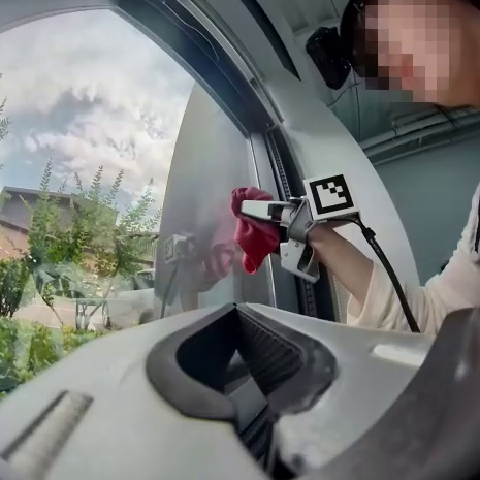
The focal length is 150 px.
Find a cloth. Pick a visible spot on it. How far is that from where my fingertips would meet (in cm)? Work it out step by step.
Where the fingertips would meet: at (243, 296), depth: about 11.0 cm
Cloth: at (256, 234), depth: about 27.0 cm
Ahead = object depth - fingertip depth = 27.0 - 11.0 = 16.0 cm
Right of the fingertips: about 3.4 cm
Down from the fingertips: about -3.7 cm
Distance = sqrt(ahead^2 + right^2 + down^2) = sqrt(16.0^2 + 3.4^2 + (-3.7)^2) = 16.8 cm
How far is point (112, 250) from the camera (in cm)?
168.9
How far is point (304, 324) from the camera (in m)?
0.071
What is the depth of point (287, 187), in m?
0.431
